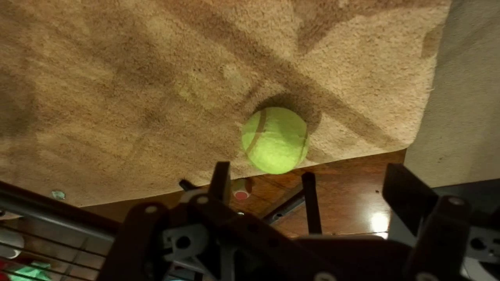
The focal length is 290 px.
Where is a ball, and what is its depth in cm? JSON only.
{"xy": [275, 141], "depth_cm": 24.2}
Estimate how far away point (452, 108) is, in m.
1.106
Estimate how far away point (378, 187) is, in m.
0.364
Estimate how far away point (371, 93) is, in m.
0.262
